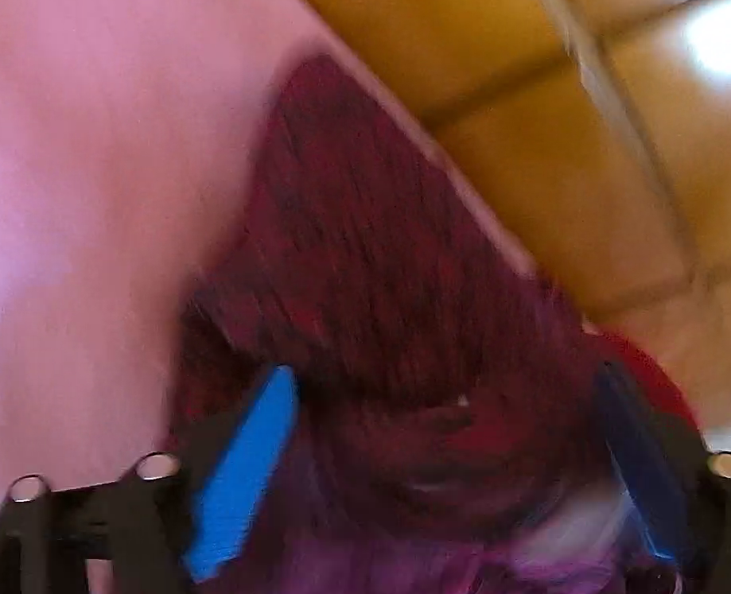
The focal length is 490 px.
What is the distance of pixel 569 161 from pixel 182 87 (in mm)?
382

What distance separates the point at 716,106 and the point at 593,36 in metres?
0.15

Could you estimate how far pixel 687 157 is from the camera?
415 millimetres

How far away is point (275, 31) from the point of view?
0.906 ft

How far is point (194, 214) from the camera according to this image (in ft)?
0.68

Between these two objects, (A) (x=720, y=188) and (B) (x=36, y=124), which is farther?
(A) (x=720, y=188)

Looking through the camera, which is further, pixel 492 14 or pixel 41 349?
pixel 492 14

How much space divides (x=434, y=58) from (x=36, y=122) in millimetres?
330

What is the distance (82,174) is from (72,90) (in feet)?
0.13

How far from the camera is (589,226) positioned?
0.53 m

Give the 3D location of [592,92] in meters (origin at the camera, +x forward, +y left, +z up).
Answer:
(0.381, -0.201, 0.184)

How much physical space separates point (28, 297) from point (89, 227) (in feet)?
0.13

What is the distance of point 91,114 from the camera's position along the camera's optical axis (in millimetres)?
177

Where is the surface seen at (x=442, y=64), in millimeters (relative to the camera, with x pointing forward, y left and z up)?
(389, -63, 201)

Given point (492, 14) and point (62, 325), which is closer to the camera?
point (62, 325)

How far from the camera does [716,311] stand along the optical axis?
2.007 ft

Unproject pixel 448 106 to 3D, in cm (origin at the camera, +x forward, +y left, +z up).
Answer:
(42.6, -7.4, 17.5)

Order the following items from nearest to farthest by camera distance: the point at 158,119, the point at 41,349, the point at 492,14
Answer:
the point at 41,349
the point at 158,119
the point at 492,14

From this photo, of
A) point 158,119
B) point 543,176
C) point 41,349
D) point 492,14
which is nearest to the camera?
point 41,349

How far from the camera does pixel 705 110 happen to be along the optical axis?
0.36m

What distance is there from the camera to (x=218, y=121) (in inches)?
9.10

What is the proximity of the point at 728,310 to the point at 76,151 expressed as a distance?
0.80 meters

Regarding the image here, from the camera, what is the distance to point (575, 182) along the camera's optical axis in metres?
0.47
